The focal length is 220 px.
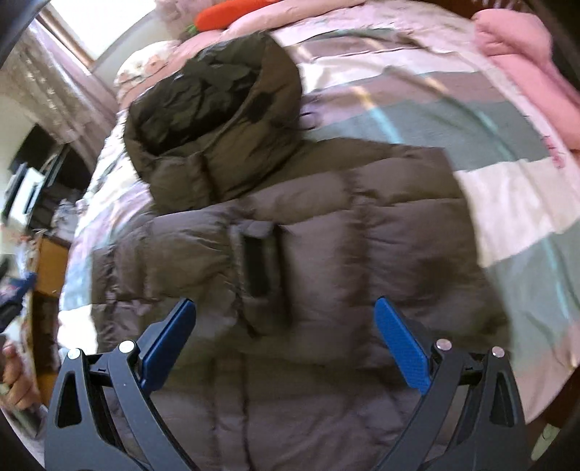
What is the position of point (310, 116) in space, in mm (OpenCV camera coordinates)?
(36, -186, 307)

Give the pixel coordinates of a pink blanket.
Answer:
[525,65]

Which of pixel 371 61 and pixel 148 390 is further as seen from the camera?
pixel 371 61

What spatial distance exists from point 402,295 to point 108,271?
1.314ft

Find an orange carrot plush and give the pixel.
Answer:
(232, 11)

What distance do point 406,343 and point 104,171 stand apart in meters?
0.883

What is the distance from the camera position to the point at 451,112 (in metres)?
0.231

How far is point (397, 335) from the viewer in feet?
0.259

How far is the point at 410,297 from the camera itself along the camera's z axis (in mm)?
153

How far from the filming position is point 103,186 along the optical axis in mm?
507

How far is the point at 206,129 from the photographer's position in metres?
0.334

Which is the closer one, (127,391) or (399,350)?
(127,391)

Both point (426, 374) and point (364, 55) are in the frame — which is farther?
point (364, 55)

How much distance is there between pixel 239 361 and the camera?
204mm

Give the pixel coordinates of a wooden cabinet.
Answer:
(47,261)

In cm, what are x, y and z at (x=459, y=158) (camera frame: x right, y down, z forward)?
(21.8, -9.9, 20.5)

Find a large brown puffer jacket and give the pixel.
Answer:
(290,253)

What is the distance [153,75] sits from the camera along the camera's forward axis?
85.3 centimetres

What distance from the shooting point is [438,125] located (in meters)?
0.230

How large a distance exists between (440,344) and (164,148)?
1.481 ft

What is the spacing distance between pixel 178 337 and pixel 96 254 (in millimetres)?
385
